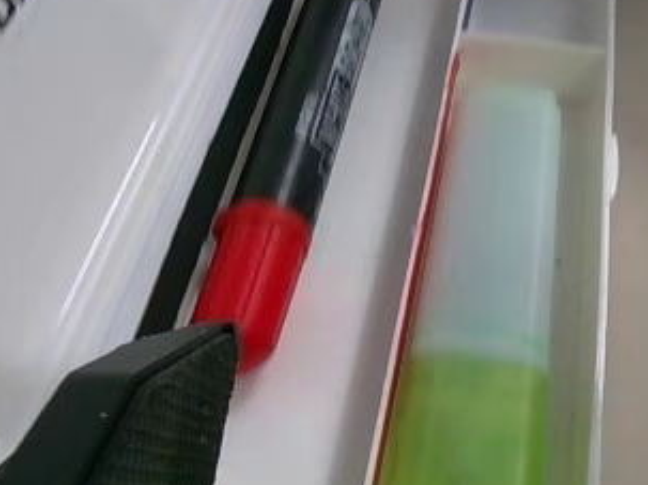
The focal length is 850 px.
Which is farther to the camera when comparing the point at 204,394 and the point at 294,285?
the point at 294,285

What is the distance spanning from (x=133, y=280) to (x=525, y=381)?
0.07 metres

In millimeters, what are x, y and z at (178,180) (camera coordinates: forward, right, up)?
(165, -26, 11)

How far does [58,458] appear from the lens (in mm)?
70

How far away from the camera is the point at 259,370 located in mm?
169

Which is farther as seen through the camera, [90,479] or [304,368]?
[304,368]

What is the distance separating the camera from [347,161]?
200 mm

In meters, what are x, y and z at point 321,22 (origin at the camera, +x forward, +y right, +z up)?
(0.200, 0.000, 0.050)

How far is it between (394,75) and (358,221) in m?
0.05

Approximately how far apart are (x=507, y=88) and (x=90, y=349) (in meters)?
0.11

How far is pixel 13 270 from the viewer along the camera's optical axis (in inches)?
5.34

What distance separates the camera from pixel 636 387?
0.16 metres

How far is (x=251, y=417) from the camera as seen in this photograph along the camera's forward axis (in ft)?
0.54

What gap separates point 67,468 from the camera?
0.224ft

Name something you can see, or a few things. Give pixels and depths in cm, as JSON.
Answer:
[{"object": "red marker", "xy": [287, 148], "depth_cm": 17.8}, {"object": "light green marker", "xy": [482, 345], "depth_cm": 15.4}]

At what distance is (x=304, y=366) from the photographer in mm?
169

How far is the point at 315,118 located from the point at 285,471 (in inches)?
2.92

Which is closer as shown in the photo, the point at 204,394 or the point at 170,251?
the point at 204,394
